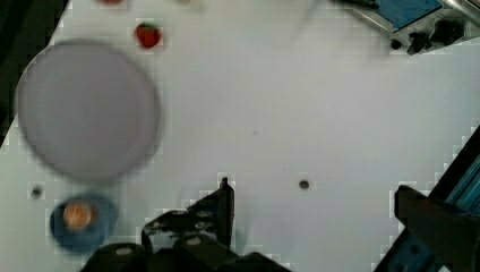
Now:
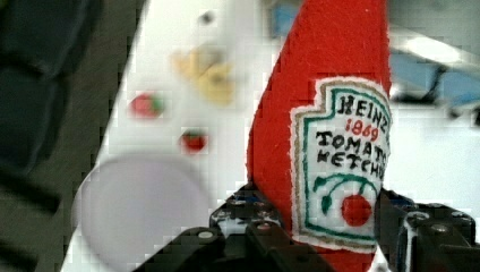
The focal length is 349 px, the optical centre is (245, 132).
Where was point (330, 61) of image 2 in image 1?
out of view
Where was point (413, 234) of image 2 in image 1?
on the gripper
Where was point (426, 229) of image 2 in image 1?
on the gripper
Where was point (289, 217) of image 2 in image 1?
moved
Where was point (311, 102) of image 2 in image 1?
out of view
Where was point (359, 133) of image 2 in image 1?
out of view
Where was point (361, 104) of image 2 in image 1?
out of view
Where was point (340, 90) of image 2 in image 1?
out of view
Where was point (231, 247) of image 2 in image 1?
on the gripper
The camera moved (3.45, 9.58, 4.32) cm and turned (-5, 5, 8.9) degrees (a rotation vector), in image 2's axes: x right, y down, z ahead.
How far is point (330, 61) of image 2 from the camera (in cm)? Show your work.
Same point in image 1: out of view, so can't triangulate
Depth by eye ≈ 13.9 cm
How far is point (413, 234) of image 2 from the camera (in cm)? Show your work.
Same point in image 1: it moves with the camera, so can't triangulate
Depth by eye ≈ 11.8 cm
